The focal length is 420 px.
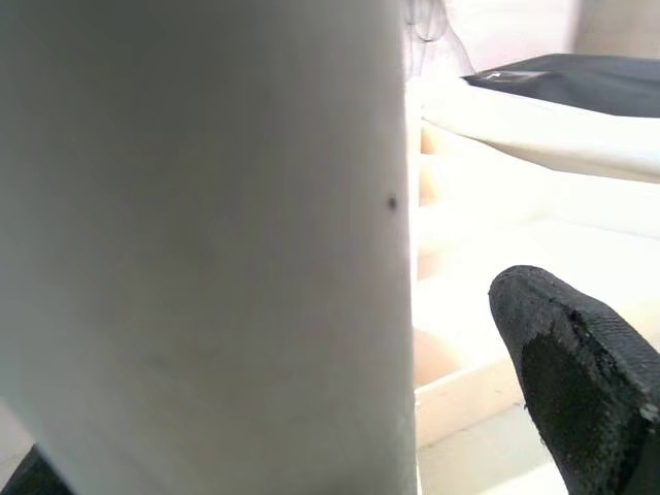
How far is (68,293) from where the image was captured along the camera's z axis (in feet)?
0.163

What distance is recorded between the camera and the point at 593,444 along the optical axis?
61 millimetres

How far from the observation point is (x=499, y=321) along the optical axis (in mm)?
96

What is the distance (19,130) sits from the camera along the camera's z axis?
5.0 cm

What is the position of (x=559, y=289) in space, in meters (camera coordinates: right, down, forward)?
(0.044, 0.009, 0.080)

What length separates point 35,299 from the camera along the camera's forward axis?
5.0 cm

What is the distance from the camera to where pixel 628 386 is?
5.6 centimetres

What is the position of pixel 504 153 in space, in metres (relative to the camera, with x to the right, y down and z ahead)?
(0.148, -0.077, 0.358)

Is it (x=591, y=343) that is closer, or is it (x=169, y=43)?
(x=169, y=43)

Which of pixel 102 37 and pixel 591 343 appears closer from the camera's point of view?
pixel 102 37

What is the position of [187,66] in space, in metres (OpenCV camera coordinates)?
(-0.015, -0.018, 0.043)

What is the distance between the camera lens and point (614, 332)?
0.063 metres

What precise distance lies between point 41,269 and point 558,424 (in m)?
0.078

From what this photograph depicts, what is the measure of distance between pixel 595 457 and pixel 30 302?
3.13 inches

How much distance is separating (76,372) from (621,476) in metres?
0.079

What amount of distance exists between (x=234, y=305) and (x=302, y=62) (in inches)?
1.19

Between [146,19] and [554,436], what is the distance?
83 mm

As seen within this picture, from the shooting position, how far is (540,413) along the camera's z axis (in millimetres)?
75

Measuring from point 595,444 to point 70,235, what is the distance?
7.5 cm

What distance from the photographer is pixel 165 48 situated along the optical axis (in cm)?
4.1
